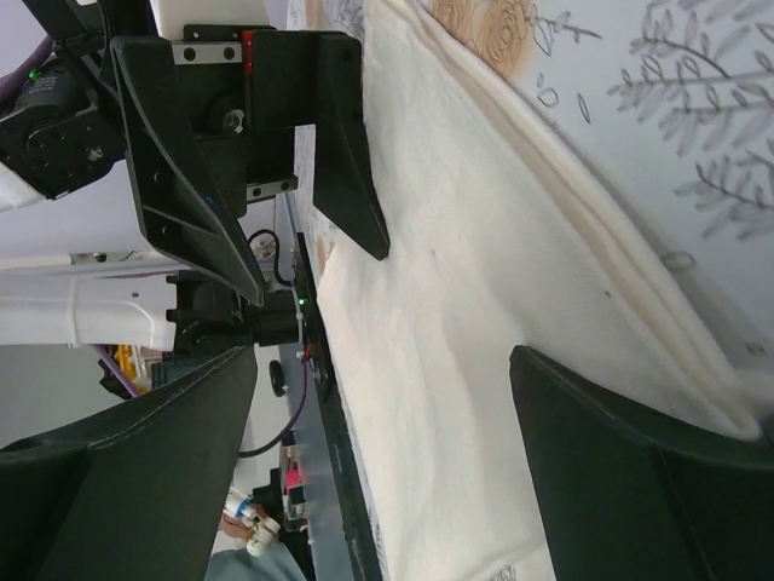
[request] Is the fingertip distance to the cloth near x=514, y=251 shorter than 90 millimetres? Reply YES or NO.
[reply] YES
